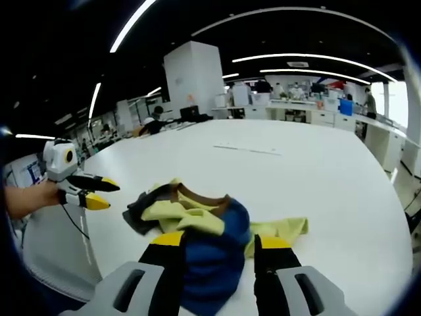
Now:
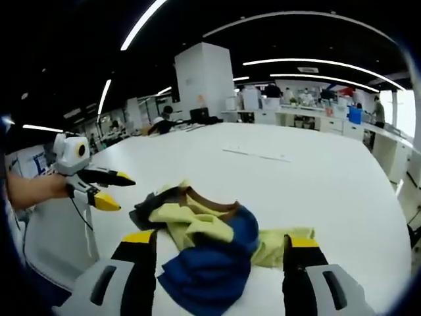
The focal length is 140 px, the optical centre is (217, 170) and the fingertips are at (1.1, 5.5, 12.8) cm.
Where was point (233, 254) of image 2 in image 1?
[226, 247]
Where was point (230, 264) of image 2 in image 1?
[223, 257]
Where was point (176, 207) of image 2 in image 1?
[168, 203]
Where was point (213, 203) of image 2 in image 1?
[203, 197]
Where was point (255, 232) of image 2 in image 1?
[246, 223]
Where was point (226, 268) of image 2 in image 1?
[219, 262]
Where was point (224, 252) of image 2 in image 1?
[216, 245]
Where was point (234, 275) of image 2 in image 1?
[228, 269]
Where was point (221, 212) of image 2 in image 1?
[212, 206]
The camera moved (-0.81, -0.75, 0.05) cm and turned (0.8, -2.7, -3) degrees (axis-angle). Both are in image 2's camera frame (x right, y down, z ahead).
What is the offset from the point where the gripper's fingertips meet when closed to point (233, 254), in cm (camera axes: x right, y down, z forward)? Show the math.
Same point in image 1: (226, 247)
Lens distortion: too large to triangulate
Depth ≈ 15.8 cm
Right of the camera ≈ 2.1 cm
Down from the camera ≈ 11.0 cm
From the fingertips = (right, down, depth) − fingertips = (2.1, 11.0, 15.8) − (1.1, 5.5, 12.8) = (1.0, 5.5, 3.0) cm
Between the fingers? no
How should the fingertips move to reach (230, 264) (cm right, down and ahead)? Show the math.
Same point in image 1: (223, 257)
Lens distortion: too large to triangulate
Depth ≈ 15.0 cm
Right of the camera ≈ 1.7 cm
Down from the camera ≈ 12.1 cm
From the fingertips = (right, down, depth) − fingertips = (1.7, 12.1, 15.0) − (1.1, 5.5, 12.8) = (0.6, 6.6, 2.2) cm
Between the fingers? no
